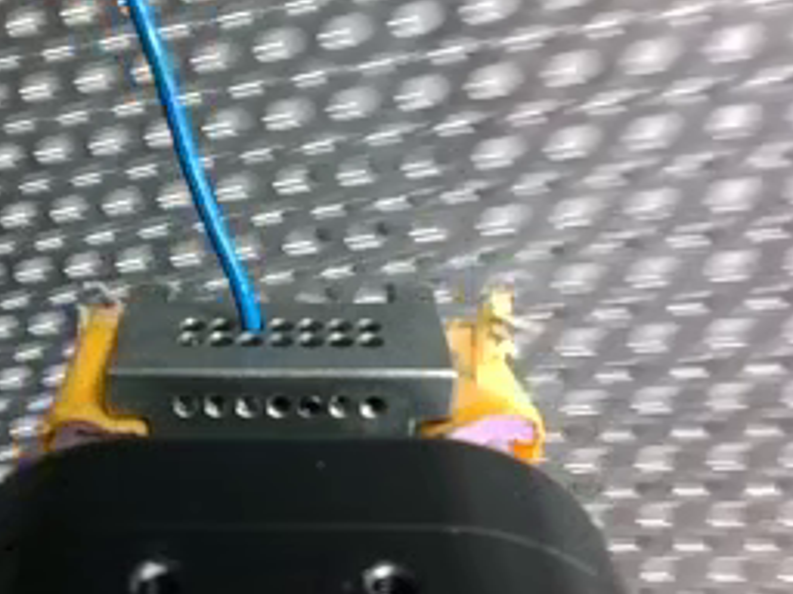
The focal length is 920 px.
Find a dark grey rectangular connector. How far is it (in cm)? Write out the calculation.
Pixel: (345, 372)
Endpoints: (113, 361), (450, 361)
Apparent size = 450 - 113 = 337 px
True size ≈ 4.1 cm
Depth = focal length · true size / apparent size = 920 · 4.1 / 337 = 11.2 cm
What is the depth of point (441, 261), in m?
0.28
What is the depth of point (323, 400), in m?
0.11
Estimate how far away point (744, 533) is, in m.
0.29
